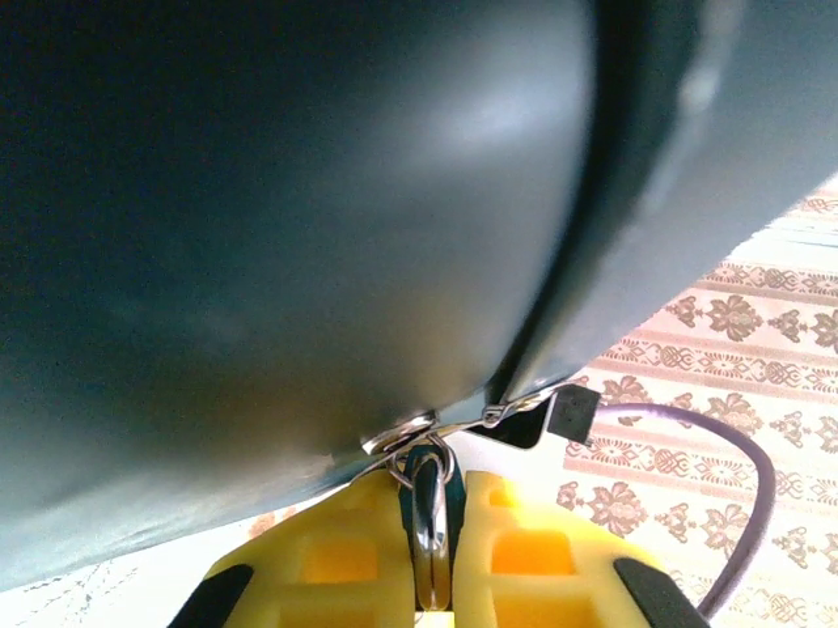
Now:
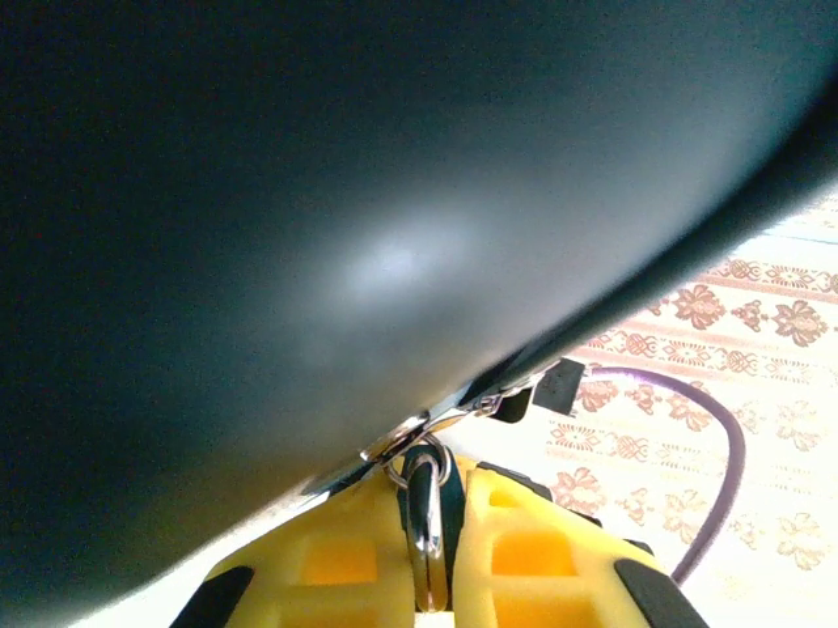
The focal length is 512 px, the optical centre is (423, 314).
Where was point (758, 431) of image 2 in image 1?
[802, 444]
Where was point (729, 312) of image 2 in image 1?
[766, 322]
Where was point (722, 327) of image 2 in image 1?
[759, 338]
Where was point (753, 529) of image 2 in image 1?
[802, 546]
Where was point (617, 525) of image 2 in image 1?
[653, 540]
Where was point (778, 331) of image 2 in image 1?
[818, 341]
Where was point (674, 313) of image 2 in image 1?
[709, 324]
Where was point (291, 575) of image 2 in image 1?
on the gripper
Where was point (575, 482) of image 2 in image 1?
[613, 497]
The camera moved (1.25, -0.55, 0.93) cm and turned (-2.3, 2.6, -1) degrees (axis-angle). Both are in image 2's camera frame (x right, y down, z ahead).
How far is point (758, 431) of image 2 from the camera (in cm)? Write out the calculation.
Same point in image 1: (802, 444)
Lens distortion: small
With the camera's turn undone = (802, 444) rotated by (2.3, -2.6, 1) degrees = (762, 425)
Shift in y = 425 - 431 = -6 px, too small to triangulate
Estimated depth: about 66.1 cm
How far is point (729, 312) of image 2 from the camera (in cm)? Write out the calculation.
Same point in image 1: (766, 322)
Lens distortion: small
With the camera's turn undone = (766, 322) rotated by (2.3, -2.6, 1) degrees = (733, 307)
Shift in y = 307 - 312 = -5 px, too small to triangulate
Estimated depth: about 71.1 cm
